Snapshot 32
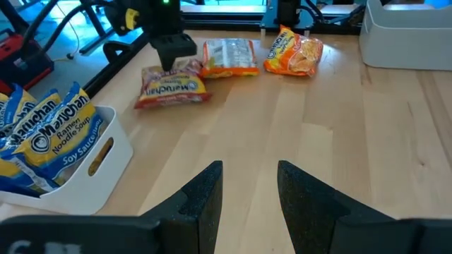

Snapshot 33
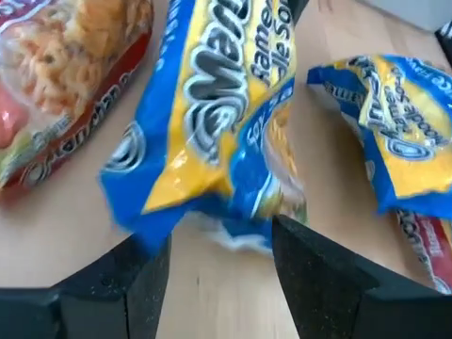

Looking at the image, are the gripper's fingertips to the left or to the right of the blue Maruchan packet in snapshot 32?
right
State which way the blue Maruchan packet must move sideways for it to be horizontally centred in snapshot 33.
left
